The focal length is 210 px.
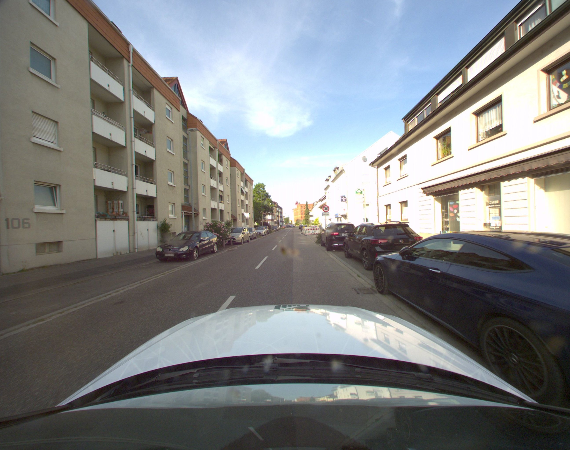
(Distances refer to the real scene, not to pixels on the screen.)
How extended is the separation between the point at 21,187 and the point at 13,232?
1727 millimetres

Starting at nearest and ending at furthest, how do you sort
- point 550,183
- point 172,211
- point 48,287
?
point 48,287, point 550,183, point 172,211

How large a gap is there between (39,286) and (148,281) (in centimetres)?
284

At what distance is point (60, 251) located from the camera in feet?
31.3

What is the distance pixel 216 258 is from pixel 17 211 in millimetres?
7390

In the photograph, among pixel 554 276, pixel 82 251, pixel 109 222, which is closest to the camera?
pixel 554 276

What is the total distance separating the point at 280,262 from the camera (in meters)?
8.58

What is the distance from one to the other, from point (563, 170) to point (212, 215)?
29386mm

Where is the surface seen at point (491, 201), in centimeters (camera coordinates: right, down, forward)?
(869, -96, 917)

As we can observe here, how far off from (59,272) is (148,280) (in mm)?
4446

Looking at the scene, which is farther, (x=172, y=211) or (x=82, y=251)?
(x=172, y=211)

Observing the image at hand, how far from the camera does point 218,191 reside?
29.5 meters

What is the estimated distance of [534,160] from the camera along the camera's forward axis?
21.8ft

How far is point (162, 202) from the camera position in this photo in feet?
55.3

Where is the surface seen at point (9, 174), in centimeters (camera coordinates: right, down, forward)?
(-1023, -177, 780)

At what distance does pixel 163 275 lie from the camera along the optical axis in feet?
23.7

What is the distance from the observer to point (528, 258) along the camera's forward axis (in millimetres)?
2019

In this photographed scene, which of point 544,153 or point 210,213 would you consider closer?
point 544,153

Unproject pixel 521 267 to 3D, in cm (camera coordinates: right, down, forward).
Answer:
(218, 40, 200)

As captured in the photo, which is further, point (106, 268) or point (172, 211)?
point (172, 211)

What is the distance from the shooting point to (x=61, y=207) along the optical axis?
9577 millimetres

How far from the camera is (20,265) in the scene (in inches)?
316

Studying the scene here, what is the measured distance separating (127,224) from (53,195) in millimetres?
3866
